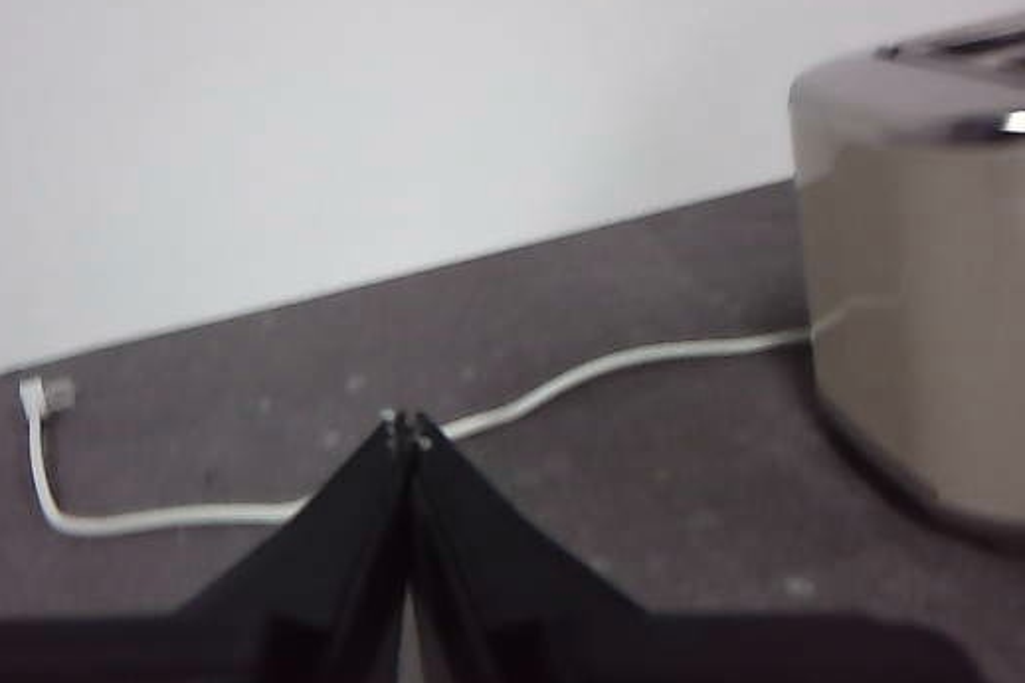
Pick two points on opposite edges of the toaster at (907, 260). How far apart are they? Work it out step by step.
Real span ≈ 19.4 cm
Edge pixels: (907, 40), (907, 489)
Apparent span = 489 - 40 = 449 px
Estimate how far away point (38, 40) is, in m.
0.709
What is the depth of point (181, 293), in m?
0.795
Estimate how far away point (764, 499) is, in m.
0.415
